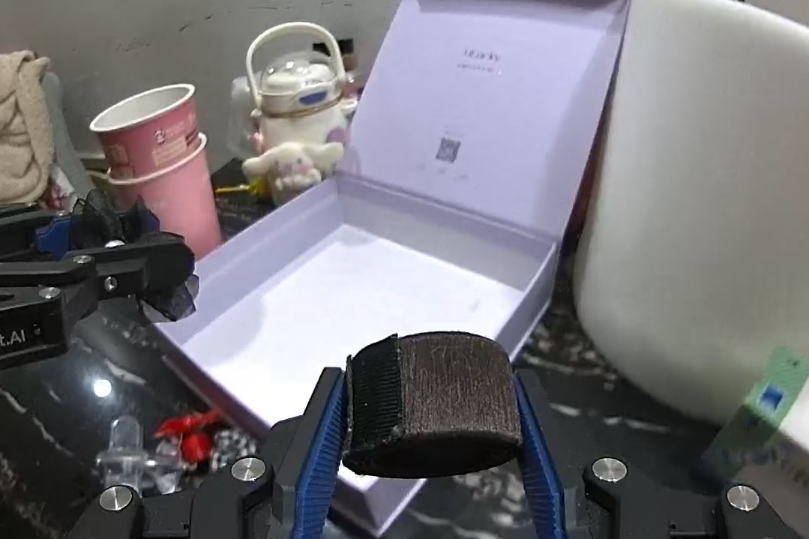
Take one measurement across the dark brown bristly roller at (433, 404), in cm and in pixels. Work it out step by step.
Actual size ≈ 3.8 cm
Edges: (346, 404), (516, 404)
Size in pixels = 516 - 346 = 170 px
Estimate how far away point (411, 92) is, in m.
0.395
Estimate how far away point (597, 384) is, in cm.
29.5
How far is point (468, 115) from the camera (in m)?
0.367
